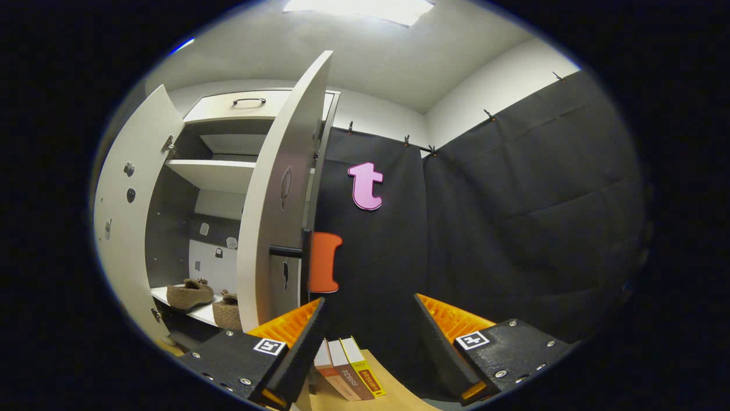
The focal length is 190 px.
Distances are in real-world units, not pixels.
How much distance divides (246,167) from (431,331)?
472mm

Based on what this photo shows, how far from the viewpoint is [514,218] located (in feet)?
1.666

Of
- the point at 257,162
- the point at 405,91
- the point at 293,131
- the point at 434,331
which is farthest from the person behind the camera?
the point at 405,91

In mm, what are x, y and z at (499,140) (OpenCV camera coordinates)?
(599, -335, 615)

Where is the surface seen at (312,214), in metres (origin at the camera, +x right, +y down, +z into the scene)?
(-0.113, 0.022, 0.387)

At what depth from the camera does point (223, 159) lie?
1.865ft

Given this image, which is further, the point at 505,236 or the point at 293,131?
the point at 505,236

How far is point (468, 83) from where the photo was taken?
4.063 feet

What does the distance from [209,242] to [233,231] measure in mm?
122

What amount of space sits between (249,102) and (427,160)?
106.4 centimetres

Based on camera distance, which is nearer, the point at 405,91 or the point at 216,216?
the point at 216,216

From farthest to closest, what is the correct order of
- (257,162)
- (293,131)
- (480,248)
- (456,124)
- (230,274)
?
(456,124), (480,248), (230,274), (293,131), (257,162)

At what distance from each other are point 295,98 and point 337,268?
31.98 inches

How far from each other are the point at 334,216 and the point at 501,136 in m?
0.909

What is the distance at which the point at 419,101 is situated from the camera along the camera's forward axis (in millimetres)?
1862

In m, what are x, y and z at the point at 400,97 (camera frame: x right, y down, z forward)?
(0.425, -1.472, 1.853)

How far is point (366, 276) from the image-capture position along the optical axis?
0.819 metres

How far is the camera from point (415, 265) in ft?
2.836

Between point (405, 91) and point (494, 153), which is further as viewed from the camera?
point (405, 91)

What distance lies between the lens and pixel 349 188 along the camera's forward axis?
0.965m

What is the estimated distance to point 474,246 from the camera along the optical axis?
2.161 ft

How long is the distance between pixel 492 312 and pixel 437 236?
528 mm

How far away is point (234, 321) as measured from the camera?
232mm
